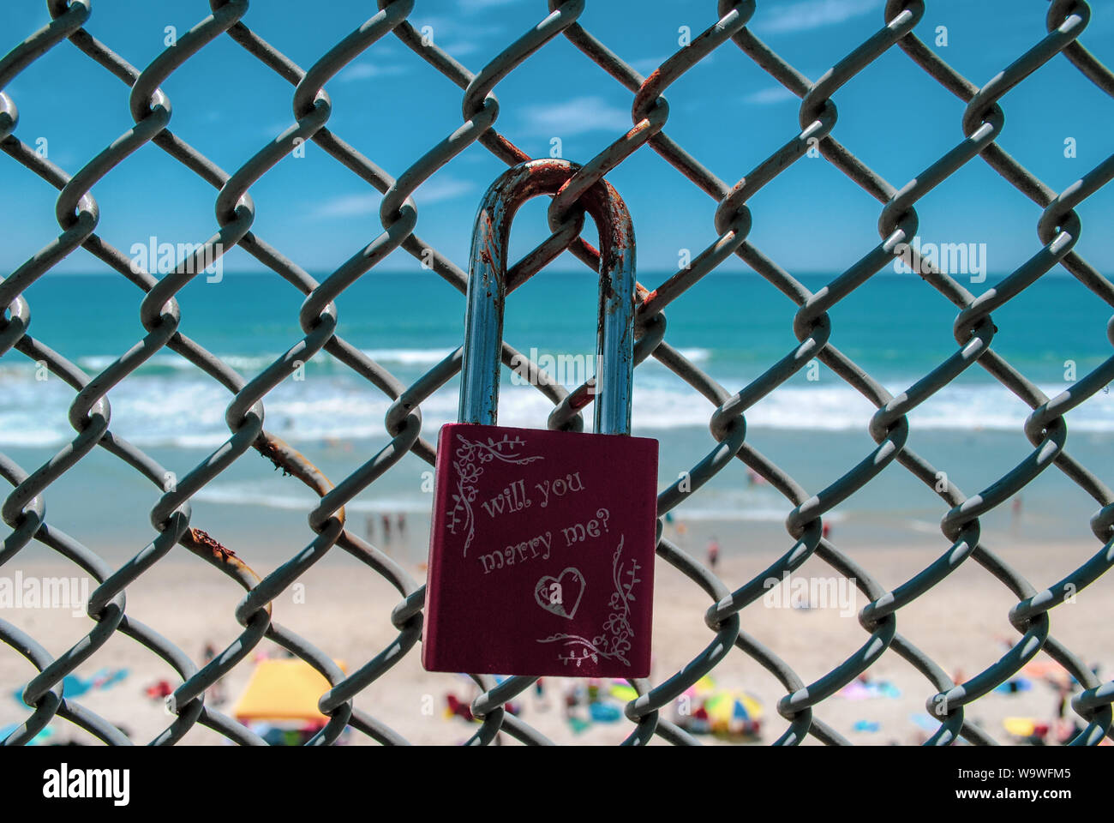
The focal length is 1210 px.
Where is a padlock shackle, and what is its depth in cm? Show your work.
Position in the image: (497, 282)
Opposite edges: (542, 159), (595, 429)
Apparent size = √((595 − 542)² + (429 − 159)²) = 275 px
Real size ≈ 4.9 cm
Distance from the camera = focal length × real size / apparent size = 1210 × 4.9 / 275 = 21.6 cm
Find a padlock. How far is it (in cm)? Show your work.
Position in the image: (542, 485)
Opposite edges: (538, 673), (556, 164)
Apparent size = √((556 − 538)² + (673 − 164)²) = 509 px
Real size ≈ 8.8 cm
Distance from the camera = focal length × real size / apparent size = 1210 × 8.8 / 509 = 20.9 cm
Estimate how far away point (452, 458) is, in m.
0.207
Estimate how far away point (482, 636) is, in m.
0.208
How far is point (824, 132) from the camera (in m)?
0.233
